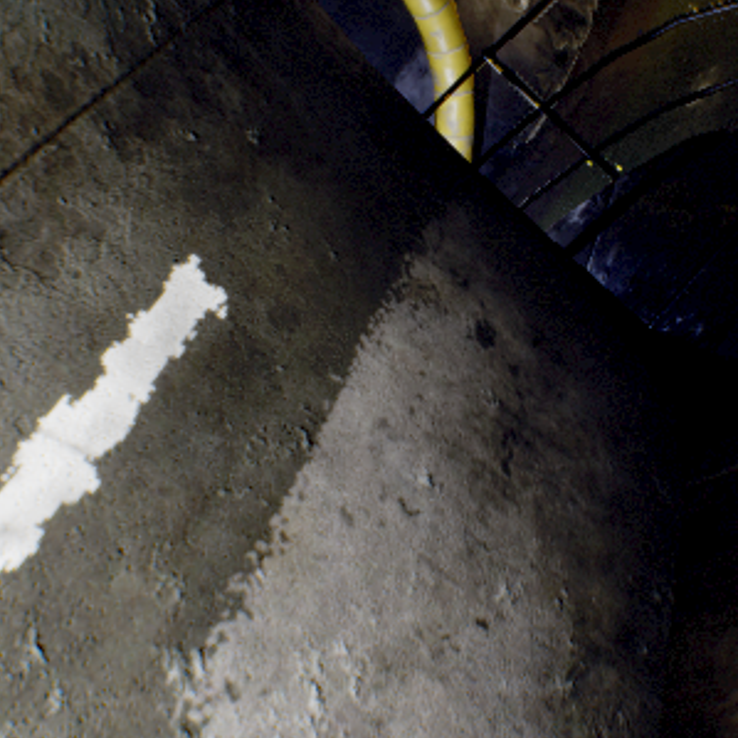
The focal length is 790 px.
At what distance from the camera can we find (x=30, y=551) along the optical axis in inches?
65.5

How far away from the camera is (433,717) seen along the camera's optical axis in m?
2.01

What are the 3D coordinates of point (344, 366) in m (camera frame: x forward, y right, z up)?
(2.19, -0.05, 0.02)

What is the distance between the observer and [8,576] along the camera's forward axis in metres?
1.64

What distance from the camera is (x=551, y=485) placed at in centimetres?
247

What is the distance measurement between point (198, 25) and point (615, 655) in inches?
85.5

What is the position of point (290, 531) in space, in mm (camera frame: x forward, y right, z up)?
(1962, -160, -361)

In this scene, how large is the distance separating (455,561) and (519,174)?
7.22 meters

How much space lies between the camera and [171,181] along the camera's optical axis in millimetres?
2038

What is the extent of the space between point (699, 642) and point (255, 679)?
1369mm

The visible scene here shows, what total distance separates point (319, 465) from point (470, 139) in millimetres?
6685

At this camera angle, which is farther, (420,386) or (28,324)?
(420,386)

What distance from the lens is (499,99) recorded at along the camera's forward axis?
863cm

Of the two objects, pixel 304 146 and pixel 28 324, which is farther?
pixel 304 146

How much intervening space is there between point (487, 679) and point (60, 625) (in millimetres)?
1032

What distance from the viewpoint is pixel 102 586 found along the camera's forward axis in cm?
171

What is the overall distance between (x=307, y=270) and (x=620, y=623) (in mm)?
1414

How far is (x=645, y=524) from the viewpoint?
8.64 ft

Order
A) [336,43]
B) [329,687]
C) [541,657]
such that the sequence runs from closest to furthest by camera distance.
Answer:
[329,687], [541,657], [336,43]

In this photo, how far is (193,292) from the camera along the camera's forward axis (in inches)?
78.7

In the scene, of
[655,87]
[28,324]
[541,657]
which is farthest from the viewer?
[655,87]

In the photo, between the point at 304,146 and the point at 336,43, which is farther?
the point at 336,43

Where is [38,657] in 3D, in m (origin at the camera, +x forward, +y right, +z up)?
(1.63, -0.57, -0.50)
